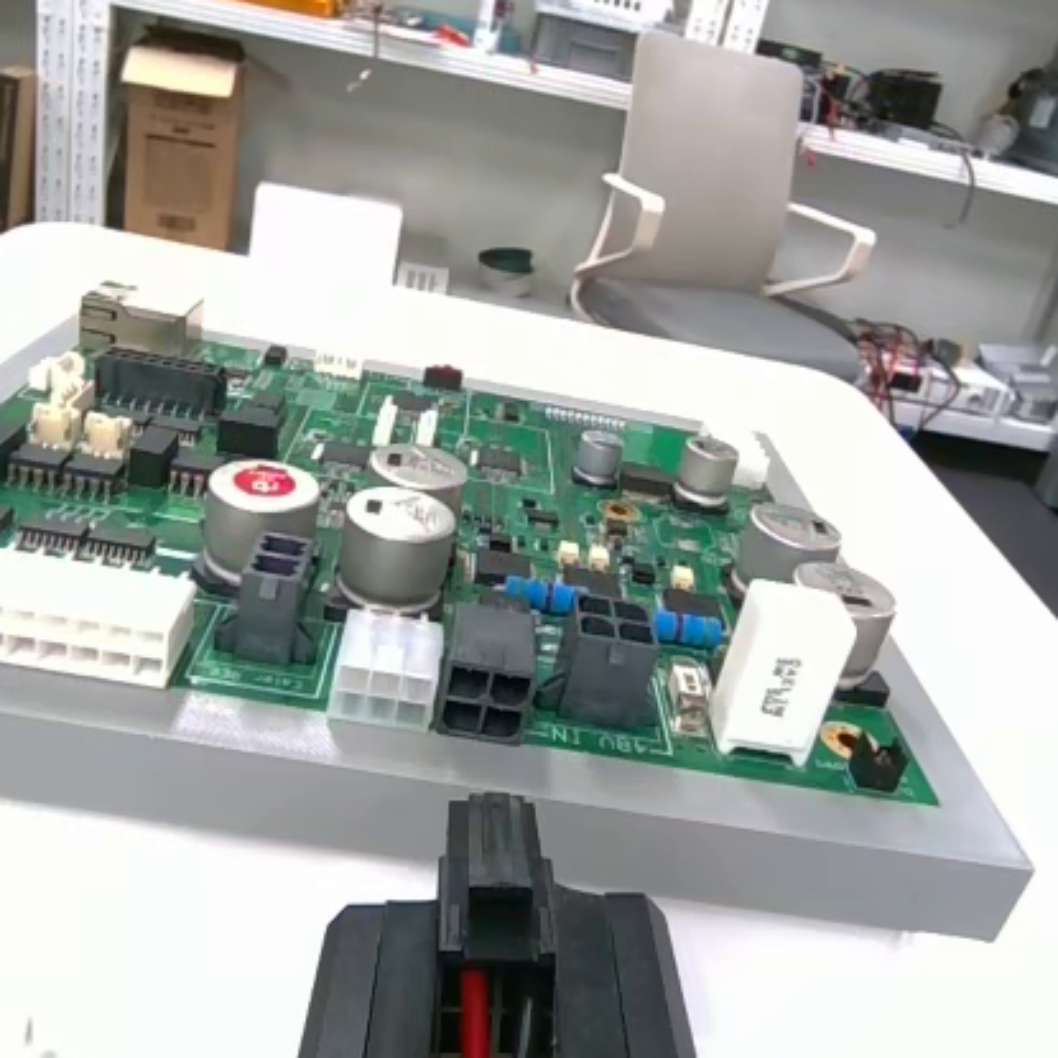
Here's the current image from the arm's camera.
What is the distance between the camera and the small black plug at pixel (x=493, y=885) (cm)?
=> I'd estimate 10.4 cm.
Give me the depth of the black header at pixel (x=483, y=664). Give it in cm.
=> Roughly 14.2 cm from the viewpoint.
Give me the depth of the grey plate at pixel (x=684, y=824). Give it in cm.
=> Its depth is about 14.0 cm.
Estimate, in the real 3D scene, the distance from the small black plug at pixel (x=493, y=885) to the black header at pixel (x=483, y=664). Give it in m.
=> I'd say 0.042 m.
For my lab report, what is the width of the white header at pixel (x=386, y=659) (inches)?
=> Maybe 0.6 in.
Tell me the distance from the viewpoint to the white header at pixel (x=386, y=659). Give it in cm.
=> I'd estimate 14.3 cm.
